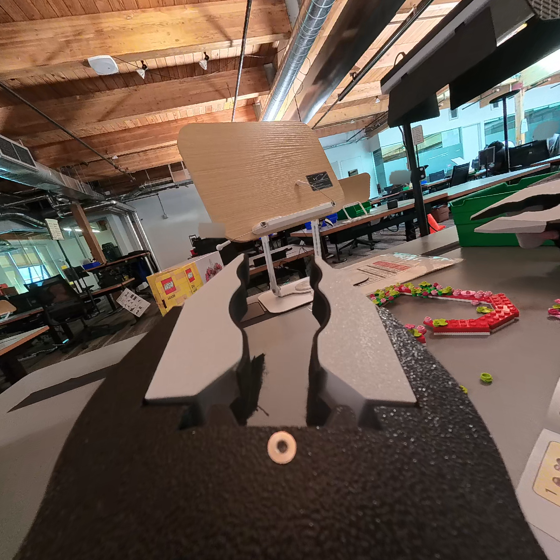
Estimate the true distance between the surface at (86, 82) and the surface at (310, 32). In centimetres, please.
roughly 313.8 cm
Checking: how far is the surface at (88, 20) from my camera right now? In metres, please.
That's 2.471 m.
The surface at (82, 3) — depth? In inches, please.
The depth is 92.9 in.
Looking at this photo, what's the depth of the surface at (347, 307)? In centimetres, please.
Maybe 9.3 cm.
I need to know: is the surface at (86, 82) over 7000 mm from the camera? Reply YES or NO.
NO
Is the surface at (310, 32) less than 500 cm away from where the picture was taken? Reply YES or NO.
YES
